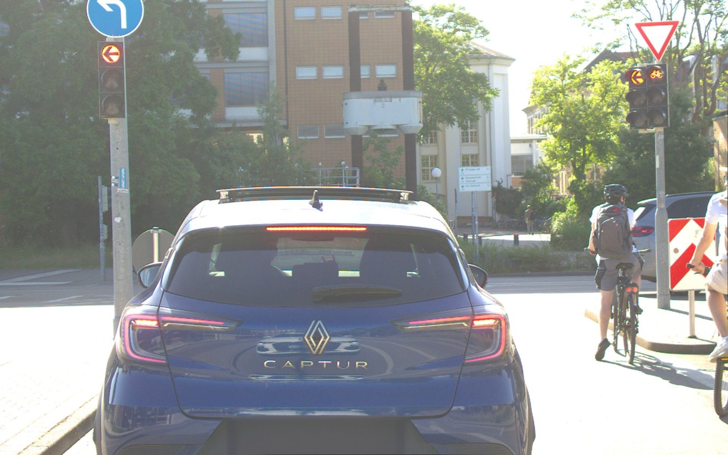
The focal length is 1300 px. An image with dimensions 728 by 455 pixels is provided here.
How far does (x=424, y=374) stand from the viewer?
4909 millimetres

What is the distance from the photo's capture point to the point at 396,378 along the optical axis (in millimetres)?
4920

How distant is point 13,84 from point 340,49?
30.8 metres

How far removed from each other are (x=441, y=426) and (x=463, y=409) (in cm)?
11

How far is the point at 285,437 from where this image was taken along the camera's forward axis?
16.0 feet

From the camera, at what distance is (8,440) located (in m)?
7.87

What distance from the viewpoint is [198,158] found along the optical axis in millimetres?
55009

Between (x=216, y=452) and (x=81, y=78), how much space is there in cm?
4805

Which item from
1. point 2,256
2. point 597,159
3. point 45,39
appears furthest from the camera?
point 597,159

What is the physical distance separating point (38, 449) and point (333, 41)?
7287 cm

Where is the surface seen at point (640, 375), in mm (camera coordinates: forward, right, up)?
(11831, 2539, -1382)

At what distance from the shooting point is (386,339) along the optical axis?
4.90 metres

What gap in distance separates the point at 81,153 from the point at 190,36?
421 inches

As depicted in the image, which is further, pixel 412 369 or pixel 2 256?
pixel 2 256

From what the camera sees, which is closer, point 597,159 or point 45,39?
point 45,39

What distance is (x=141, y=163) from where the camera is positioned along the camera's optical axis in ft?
202

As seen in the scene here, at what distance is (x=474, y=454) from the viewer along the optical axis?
16.2ft

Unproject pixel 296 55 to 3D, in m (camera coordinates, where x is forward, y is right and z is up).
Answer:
(79.44, -4.00, 10.19)

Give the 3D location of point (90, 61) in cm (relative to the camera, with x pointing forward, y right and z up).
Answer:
(5161, -1079, 636)

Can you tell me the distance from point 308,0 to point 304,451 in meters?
76.0

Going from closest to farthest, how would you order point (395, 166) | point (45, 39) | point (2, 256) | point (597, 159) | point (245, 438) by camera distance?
point (245, 438) < point (45, 39) < point (2, 256) < point (395, 166) < point (597, 159)

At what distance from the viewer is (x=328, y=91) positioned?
79496 mm

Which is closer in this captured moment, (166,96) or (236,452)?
(236,452)
